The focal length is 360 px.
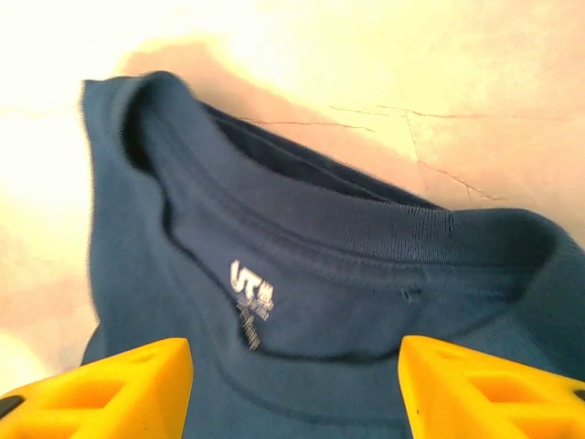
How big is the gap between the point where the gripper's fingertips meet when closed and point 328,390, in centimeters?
5.0

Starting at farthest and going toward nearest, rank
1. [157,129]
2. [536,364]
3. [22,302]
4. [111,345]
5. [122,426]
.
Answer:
[22,302] → [111,345] → [157,129] → [536,364] → [122,426]

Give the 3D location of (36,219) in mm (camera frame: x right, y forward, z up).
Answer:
(-188, 265, 1)

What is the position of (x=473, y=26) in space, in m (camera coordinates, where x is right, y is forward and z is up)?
(0.057, 0.110, 0.060)

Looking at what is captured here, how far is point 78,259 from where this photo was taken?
243 mm

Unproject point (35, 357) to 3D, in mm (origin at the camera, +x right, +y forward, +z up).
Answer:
(-213, 299, -115)

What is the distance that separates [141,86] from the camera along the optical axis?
153mm

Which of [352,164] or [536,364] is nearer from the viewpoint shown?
[536,364]

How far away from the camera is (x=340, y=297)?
12.9 centimetres

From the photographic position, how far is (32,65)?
23.7cm

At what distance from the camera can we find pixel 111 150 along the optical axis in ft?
0.561

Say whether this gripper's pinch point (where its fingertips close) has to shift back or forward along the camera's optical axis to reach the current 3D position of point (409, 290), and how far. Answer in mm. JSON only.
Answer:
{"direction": "forward", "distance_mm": 26}

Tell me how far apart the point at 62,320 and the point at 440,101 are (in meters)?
0.288

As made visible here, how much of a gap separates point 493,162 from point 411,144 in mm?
26

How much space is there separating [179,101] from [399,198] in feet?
0.320

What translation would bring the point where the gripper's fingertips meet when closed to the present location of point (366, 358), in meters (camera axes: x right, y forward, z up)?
(0.027, 0.036, -0.015)

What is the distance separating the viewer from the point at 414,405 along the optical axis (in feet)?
0.273

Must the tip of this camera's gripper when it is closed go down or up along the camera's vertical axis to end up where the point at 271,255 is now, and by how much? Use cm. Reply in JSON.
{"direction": "up", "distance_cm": 2.2}

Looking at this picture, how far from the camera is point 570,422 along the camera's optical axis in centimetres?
5.6

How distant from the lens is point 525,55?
10.4 centimetres

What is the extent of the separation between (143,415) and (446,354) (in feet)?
0.208

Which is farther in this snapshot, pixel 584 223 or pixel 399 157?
pixel 399 157

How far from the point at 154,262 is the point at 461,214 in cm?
14.0

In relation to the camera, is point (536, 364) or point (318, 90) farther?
point (318, 90)

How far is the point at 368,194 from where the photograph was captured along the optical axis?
5.06 inches

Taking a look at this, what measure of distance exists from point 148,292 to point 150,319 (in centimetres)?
1.5

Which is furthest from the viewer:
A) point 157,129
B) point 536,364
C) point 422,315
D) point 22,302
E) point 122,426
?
point 22,302
